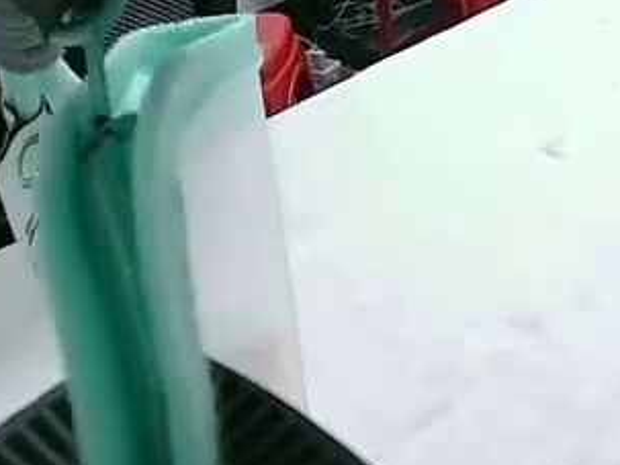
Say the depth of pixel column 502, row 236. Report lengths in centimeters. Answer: 44.5cm
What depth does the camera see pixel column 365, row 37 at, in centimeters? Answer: 179.4cm
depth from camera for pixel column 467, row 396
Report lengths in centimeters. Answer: 37.4cm
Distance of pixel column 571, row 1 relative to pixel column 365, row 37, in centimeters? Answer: 119.5cm
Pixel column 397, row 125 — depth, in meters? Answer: 0.544m
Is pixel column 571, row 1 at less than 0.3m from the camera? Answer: no
